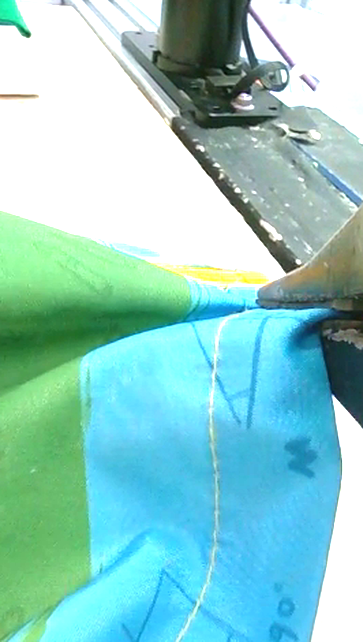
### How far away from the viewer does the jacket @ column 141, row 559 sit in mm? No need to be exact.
121

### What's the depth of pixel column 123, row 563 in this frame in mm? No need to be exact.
120

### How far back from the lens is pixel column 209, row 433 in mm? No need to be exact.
115

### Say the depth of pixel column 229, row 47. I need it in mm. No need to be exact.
410

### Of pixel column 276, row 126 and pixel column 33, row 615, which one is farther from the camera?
pixel column 276, row 126

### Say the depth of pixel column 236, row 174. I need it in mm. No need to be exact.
323

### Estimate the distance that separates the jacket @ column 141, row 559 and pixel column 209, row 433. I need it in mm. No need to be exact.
30

